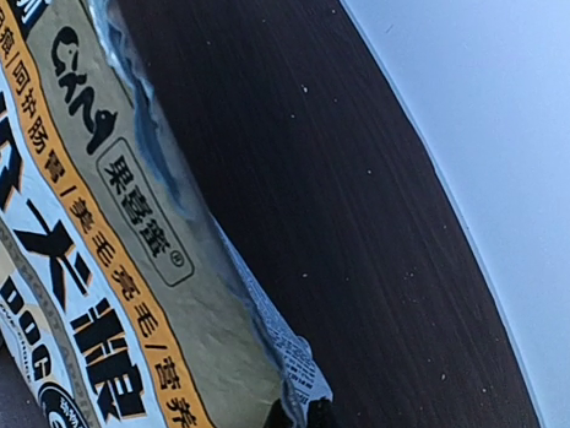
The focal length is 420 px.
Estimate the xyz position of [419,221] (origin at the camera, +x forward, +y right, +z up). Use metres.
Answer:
(0.547, 0.183, -0.011)

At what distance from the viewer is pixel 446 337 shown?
49.5 centimetres

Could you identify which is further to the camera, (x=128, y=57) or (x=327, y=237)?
(x=327, y=237)

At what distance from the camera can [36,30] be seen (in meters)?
0.11

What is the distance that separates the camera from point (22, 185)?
0.14m

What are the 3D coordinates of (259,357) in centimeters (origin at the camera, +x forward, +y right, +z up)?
(9.5, -0.6, -3.4)

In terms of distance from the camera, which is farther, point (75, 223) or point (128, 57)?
point (75, 223)

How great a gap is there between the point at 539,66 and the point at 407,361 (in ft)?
1.36

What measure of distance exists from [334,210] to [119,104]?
0.40m

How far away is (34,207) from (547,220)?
0.58 m

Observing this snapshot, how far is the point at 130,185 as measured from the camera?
0.10 metres

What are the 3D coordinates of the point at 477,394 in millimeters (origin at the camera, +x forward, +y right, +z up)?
(486, 257, -246)

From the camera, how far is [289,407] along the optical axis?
8.6 cm

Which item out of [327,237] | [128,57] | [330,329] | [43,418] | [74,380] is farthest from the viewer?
[327,237]

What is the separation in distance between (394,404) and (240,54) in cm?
46.4

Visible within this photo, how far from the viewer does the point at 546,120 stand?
0.47 meters

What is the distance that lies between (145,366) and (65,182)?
0.205 ft

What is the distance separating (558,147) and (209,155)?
1.458 feet

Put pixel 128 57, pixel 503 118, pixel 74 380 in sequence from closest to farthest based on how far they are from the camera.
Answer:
pixel 128 57
pixel 74 380
pixel 503 118

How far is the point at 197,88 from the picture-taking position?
1.510 ft

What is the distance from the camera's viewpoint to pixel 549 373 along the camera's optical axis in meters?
0.53

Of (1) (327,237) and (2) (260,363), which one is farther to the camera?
(1) (327,237)

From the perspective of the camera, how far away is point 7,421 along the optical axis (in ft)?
0.84
